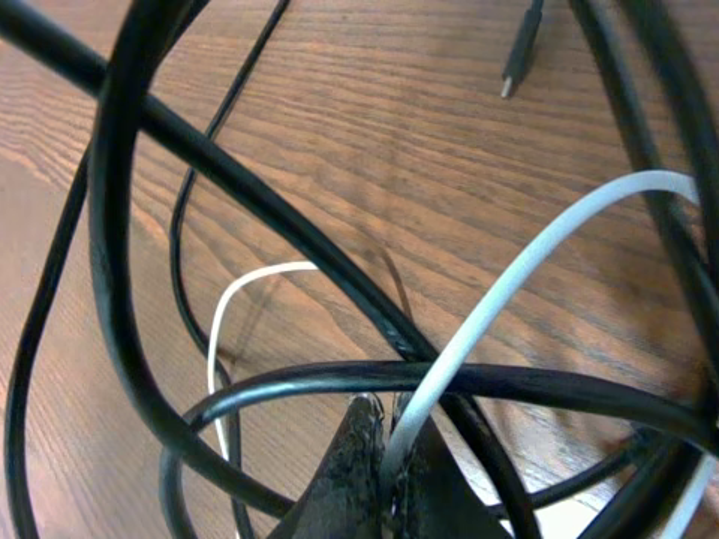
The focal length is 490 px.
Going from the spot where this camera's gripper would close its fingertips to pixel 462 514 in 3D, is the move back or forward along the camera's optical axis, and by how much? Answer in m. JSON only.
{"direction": "back", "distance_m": 0.038}

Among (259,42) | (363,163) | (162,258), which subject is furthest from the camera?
(162,258)

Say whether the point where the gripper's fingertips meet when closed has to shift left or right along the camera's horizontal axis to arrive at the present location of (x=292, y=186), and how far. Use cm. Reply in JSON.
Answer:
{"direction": "left", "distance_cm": 3.7}

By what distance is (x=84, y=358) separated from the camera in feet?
1.141

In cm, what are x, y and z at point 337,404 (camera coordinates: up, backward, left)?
(-5.9, -21.1, 0.9)

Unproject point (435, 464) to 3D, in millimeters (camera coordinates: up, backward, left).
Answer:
(-27, -68, -11)

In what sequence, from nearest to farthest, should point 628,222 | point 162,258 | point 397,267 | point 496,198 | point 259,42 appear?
1. point 628,222
2. point 496,198
3. point 397,267
4. point 259,42
5. point 162,258

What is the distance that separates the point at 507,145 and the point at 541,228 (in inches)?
1.44

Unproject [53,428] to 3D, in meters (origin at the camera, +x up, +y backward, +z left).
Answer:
(-0.115, -0.357, 0.221)

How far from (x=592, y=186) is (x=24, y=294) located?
0.458 metres

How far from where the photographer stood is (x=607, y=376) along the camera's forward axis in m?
0.151

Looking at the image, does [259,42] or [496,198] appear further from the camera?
[259,42]

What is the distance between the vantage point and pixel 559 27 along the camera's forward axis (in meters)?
0.181

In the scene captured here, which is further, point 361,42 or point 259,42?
point 259,42

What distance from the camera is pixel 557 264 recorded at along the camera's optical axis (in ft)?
0.545

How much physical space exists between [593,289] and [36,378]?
0.411 metres

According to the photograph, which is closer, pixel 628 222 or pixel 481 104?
pixel 628 222

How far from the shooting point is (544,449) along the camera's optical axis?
15.8cm

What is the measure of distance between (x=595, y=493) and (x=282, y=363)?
142 mm

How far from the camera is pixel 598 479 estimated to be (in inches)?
5.70

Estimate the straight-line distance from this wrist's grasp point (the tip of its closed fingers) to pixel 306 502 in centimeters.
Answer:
3.7

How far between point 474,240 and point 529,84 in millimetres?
64

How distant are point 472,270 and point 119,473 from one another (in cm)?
25.4

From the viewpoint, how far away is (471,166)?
0.193 metres

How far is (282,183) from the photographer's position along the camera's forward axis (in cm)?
25.7

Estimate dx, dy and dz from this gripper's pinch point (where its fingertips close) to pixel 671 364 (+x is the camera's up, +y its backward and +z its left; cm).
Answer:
(0.6, -4.6, -9.0)

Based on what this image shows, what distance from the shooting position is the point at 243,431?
24.2 centimetres
